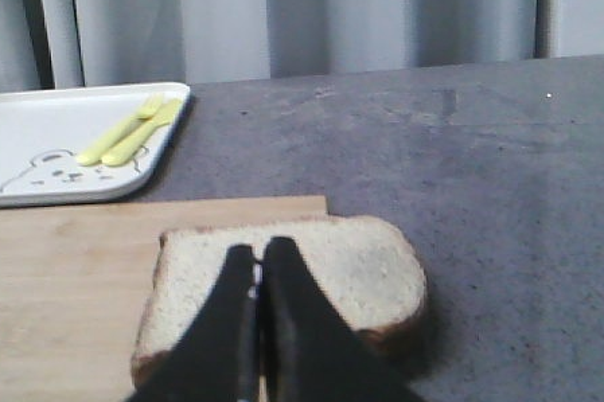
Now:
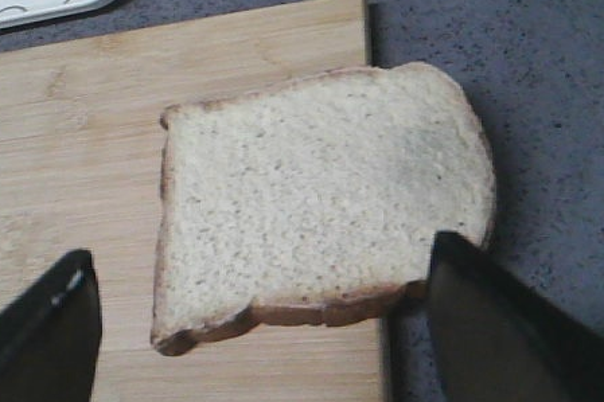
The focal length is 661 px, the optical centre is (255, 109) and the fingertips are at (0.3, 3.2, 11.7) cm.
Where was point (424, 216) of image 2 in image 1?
[372, 296]
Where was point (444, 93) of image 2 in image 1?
[388, 233]
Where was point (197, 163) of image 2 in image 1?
[188, 259]
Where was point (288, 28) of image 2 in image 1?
[266, 208]
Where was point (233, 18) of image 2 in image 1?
[222, 201]
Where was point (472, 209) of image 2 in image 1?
[409, 292]
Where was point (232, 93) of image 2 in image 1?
[222, 224]
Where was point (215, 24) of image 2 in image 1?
[208, 204]
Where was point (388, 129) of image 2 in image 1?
[344, 249]
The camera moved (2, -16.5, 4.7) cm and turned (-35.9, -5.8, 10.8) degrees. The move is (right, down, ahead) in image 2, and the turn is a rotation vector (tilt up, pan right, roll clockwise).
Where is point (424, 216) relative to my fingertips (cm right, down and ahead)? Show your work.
Match in image 1: (372, 296)
Lens distortion: small
With the camera's turn undone = (372, 296) rotated by (35.9, 5.8, -10.8) degrees = (443, -166)
Shift in y = -166 - 216 = -382 px
Pixels from centre = -166 - 109 = -275 px
Depth = (focal length × move down - pixels from centre × move ahead) / shift = (661 × (-16.5) - (-275) × 4.7) / (-382) = (-10906.5 - (-1292.5)) / (-382) = -9614 / (-382) = 25.2 cm
Right of the camera = (x - centre x) × depth / focal length = (424 - 255) × 25.2 / 661 = 6.4 cm
Down from the camera = (y - centre y) × depth / focal length = (216 - 109) × 25.2 / 661 = 4.1 cm
From the fingertips = (right, down, depth) - fingertips = (6.4, 4.1, 25.2) - (0.3, 3.2, 11.7) = (6.1, 0.9, 13.5) cm
If I closed now, would that point be between the fingertips? no
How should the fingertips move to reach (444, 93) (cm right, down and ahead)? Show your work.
Match in image 1: (388, 233)
Lens distortion: small
With the camera's turn undone = (388, 233) rotated by (35.9, 5.8, -10.8) degrees = (459, -244)
Shift in y = -244 - 93 = -337 px
Pixels from centre = -244 - 109 = -353 px
Depth = (focal length × move down - pixels from centre × move ahead) / shift = (661 × (-16.5) - (-353) × 4.7) / (-337) = (-10906.5 - (-1659.1)) / (-337) = -9247.4 / (-337) = 27.4 cm
Right of the camera = (x - centre x) × depth / focal length = (444 - 255) × 27.4 / 661 = 7.8 cm
Down from the camera = (y - centre y) × depth / focal length = (93 - 109) × 27.4 / 661 = -0.7 cm
From the fingertips = (right, down, depth) - fingertips = (7.8, -0.7, 27.4) - (0.3, 3.2, 11.7) = (7.5, -3.9, 15.7) cm
If I closed now, would that point be between the fingertips? no
